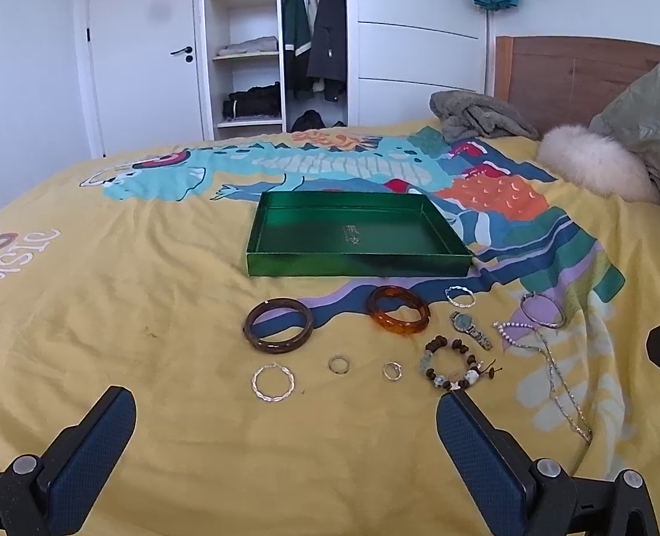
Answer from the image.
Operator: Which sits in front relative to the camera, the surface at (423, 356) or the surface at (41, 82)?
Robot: surface at (423, 356)
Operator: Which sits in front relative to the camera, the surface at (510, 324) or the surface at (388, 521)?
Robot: surface at (388, 521)
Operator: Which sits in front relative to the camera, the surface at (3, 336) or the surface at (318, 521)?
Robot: surface at (318, 521)
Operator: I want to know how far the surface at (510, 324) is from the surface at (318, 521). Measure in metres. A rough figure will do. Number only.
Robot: 0.31
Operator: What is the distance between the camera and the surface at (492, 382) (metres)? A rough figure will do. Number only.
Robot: 0.31
